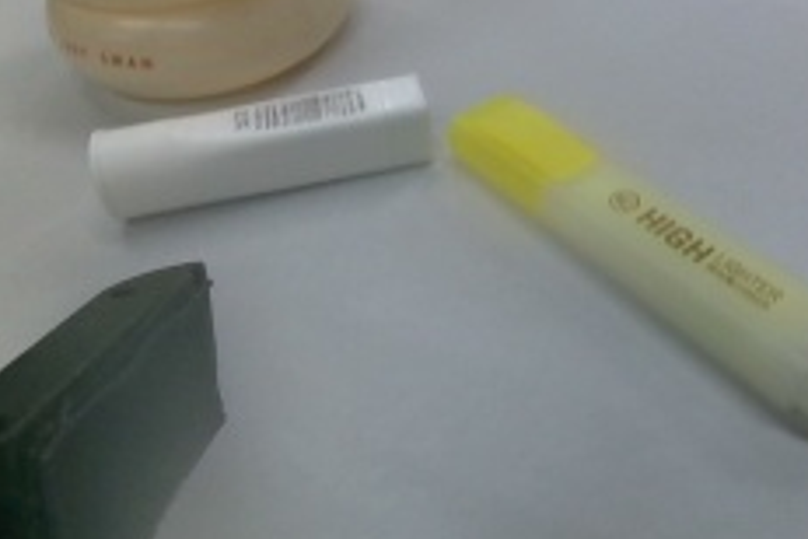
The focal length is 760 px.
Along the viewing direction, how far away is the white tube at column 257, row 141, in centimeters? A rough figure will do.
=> Roughly 20 centimeters.
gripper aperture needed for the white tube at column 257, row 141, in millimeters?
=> Something like 23 millimeters.
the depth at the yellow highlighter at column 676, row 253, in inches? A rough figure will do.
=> 7 inches from the camera.
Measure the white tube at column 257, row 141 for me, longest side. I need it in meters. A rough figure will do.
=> It measures roughly 0.09 meters.
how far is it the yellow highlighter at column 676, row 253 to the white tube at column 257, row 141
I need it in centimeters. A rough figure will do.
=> About 11 centimeters, straight-line.
